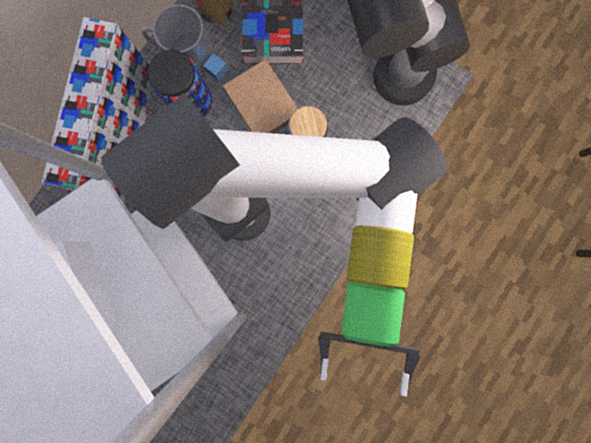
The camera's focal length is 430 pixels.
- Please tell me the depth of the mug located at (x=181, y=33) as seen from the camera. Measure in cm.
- 86.6 cm
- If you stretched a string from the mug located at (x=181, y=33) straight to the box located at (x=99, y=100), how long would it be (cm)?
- 28.2 cm
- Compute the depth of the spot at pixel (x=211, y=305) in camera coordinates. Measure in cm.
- 82.0 cm
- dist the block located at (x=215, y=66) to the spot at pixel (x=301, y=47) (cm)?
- 17.3 cm
